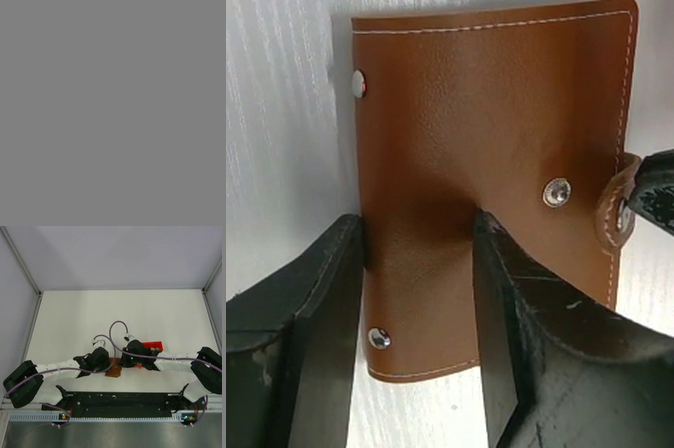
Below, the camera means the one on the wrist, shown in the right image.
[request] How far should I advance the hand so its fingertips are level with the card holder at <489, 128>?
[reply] 1.4 cm
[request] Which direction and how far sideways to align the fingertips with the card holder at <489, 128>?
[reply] Right: 1.9 cm
